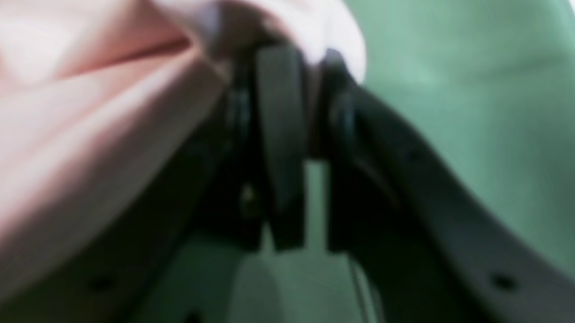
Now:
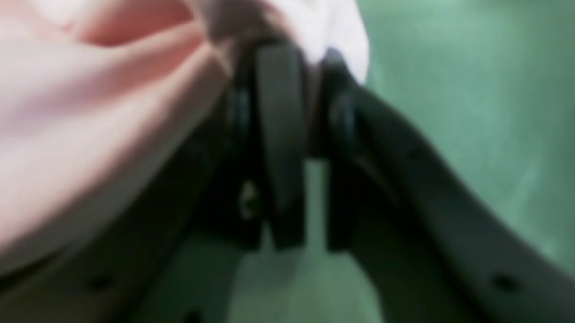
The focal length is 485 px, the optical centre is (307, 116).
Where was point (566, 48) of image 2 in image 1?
[532, 126]
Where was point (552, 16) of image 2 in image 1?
[518, 96]
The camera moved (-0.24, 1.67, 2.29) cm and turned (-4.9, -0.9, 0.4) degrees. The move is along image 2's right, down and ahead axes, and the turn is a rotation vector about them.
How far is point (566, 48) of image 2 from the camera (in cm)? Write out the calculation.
Match in image 1: (532, 126)
Lens distortion: small
With the camera's turn undone = (532, 126) rotated by (4.9, 0.9, -0.4) degrees = (542, 83)
Disparity in y = 83 - 48 = 35 px
Pixels from centre = 83 - 116 = -33 px
Depth = (focal length · move down - pixels from centre · move ahead) / disparity = (485 · 1.67 - (-33) · 2.29) / 35 = (809.95 - (-75.57)) / 35 = 885.52 / 35 = 25.3 cm
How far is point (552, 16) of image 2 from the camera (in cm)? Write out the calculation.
Match in image 1: (518, 96)
Lens distortion: small
With the camera's turn undone = (518, 96) rotated by (4.9, 0.9, -0.4) degrees = (528, 52)
Disparity in y = 52 - 16 = 36 px
Pixels from centre = 52 - 116 = -64 px
Depth = (focal length · move down - pixels from centre · move ahead) / disparity = (485 · 1.67 - (-64) · 2.29) / 36 = (809.95 - (-146.56)) / 36 = 956.51 / 36 = 26.6 cm
